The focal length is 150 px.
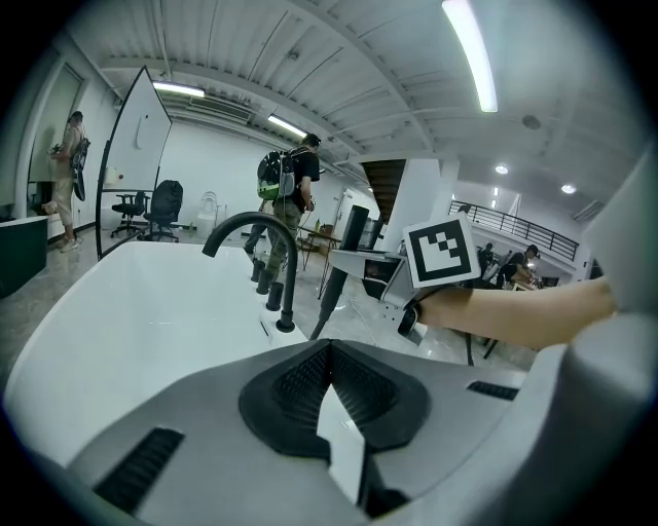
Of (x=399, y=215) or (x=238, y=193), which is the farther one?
(x=238, y=193)

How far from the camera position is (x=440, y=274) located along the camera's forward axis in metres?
0.128

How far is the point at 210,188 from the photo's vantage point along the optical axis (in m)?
3.078

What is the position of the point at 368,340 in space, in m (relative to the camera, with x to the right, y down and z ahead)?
(0.398, 0.772, 1.415)

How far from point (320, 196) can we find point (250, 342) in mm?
4994

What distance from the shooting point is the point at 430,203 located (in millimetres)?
3006

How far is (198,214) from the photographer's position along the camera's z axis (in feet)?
9.206

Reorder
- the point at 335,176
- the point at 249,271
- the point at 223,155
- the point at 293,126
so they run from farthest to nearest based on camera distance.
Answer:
1. the point at 335,176
2. the point at 223,155
3. the point at 293,126
4. the point at 249,271

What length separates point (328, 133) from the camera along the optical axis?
2.727m

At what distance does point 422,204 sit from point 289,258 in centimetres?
359.9

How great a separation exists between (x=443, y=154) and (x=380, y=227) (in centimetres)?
238.1

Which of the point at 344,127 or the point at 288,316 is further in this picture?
the point at 344,127

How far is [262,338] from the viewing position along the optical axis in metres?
0.396

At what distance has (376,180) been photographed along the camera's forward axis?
4.039 metres

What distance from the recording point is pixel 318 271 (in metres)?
2.912

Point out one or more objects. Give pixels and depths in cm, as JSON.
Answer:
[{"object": "faucet", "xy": [289, 269], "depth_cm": 38.8}]

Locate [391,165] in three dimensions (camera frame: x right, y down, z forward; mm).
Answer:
(1553, -2388, 3328)

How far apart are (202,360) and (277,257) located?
1401 mm
